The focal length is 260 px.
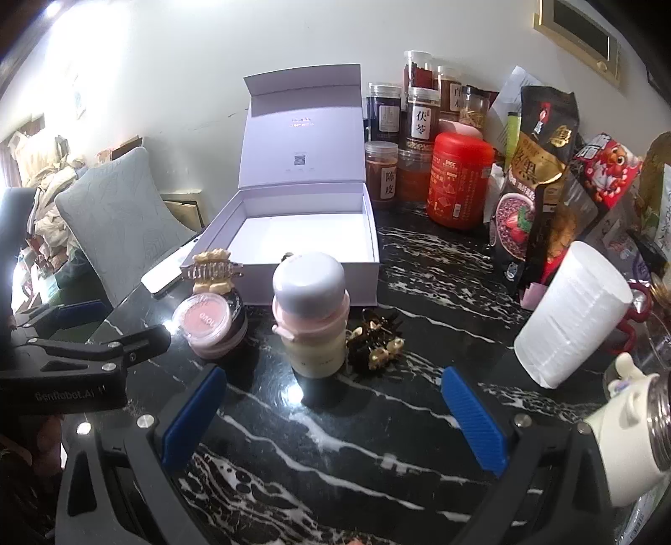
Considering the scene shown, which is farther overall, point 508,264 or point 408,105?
point 408,105

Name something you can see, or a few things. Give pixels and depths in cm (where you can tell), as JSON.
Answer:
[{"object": "white cup", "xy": [570, 323]}, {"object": "black-lidded pink jar", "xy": [235, 335], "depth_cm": 20.5}, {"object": "pink blush compact", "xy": [204, 320], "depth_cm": 19.4}, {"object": "pale cap", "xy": [313, 314], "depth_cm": 16.8}, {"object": "red canister", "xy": [459, 180], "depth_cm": 33.3}]

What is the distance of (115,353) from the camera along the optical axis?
0.090m

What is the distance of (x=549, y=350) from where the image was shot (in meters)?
0.172

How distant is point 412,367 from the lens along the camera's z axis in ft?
0.733

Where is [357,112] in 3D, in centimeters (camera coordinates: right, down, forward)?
(4.4, -32.6, 38.9)

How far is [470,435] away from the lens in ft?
0.255

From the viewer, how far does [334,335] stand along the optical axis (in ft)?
0.606

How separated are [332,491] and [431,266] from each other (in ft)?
0.941

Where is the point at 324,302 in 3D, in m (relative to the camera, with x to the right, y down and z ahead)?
(-0.006, 0.008, 0.164)

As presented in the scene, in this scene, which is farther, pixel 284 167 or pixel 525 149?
pixel 284 167

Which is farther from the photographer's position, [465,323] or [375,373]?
[465,323]

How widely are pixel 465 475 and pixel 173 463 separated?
20.0 centimetres

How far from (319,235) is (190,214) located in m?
0.833

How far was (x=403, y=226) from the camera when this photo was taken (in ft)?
1.331

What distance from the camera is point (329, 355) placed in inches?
7.75

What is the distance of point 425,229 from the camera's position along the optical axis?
1.305 ft

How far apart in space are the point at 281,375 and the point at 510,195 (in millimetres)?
352
